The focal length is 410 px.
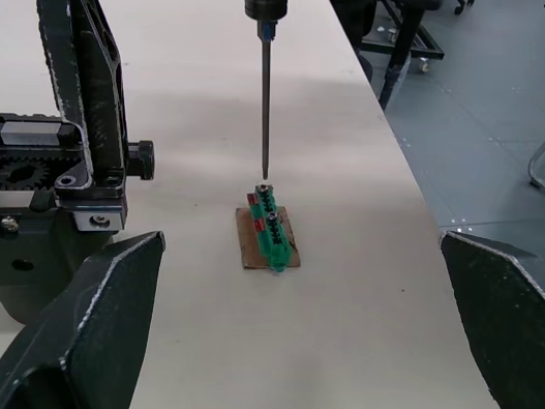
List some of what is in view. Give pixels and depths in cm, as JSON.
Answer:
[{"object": "small green block", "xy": [269, 233], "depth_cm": 19.0}]

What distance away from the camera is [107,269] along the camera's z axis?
2.82 inches

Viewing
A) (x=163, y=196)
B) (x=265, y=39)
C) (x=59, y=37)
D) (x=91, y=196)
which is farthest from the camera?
(x=163, y=196)

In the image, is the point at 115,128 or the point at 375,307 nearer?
the point at 115,128

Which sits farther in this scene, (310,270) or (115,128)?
(310,270)

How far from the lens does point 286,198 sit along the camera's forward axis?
232 mm

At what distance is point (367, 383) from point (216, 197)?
0.400 ft

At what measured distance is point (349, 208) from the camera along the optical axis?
231 millimetres

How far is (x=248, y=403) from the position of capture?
14.7cm

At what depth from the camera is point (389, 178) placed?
0.840 ft

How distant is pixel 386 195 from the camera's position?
9.59 inches

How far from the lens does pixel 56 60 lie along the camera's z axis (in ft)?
0.337

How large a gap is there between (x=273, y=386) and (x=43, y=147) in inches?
4.76

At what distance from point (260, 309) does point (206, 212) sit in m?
0.064

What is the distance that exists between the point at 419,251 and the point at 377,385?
3.18 inches

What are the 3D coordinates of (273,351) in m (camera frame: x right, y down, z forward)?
(0.000, 0.059, 0.163)

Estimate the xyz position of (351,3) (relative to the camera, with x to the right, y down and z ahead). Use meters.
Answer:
(0.163, -0.417, 0.860)

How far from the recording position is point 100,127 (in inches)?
4.76
